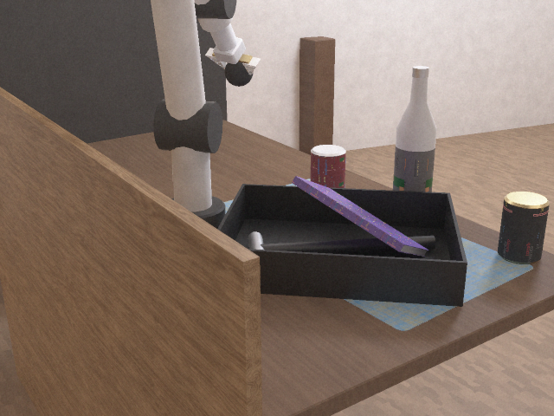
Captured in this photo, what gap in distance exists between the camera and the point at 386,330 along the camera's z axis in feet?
3.302

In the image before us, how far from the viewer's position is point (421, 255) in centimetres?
120.6

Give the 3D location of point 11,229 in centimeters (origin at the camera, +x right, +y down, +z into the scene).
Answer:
(-62.1, 5.0, 162.6)

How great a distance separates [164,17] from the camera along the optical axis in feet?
3.825

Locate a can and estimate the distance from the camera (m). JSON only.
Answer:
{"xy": [523, 227], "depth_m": 1.172}

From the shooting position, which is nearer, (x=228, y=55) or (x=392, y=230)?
(x=392, y=230)

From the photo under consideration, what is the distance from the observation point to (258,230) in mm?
1333

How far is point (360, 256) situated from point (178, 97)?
44.7cm

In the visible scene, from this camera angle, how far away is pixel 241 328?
740mm

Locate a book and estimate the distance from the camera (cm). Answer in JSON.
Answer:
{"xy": [361, 217], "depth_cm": 112.3}

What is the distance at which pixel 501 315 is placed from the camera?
1043 millimetres

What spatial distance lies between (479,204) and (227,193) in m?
2.005

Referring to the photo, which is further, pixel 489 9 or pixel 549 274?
pixel 489 9

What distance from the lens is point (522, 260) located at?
1193 millimetres

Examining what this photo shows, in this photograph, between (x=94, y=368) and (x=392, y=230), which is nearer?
(x=392, y=230)

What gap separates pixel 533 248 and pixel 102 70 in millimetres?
1212

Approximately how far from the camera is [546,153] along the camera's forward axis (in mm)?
3950

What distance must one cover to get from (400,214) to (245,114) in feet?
8.079

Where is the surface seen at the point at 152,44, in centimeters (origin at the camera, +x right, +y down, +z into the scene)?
(-34.4, -45.1, 192.1)
